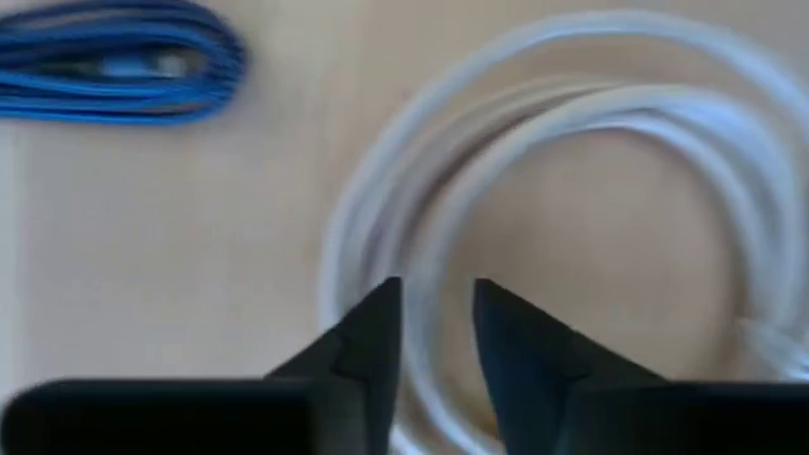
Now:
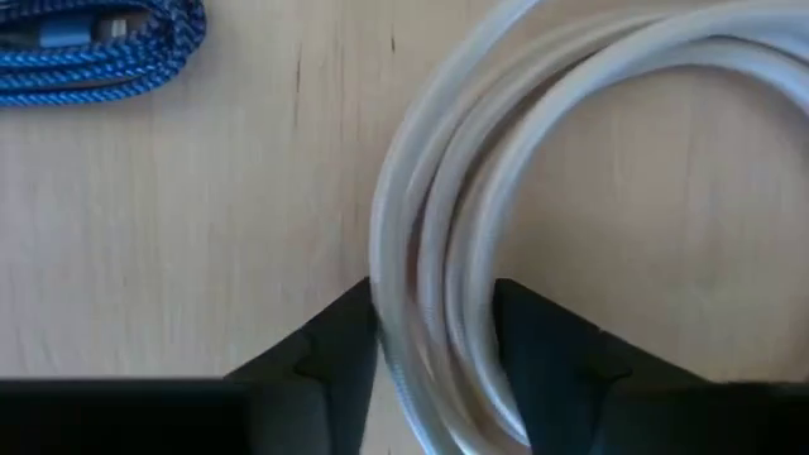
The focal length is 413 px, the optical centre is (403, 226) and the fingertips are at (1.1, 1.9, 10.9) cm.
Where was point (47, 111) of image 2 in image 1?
[105, 130]
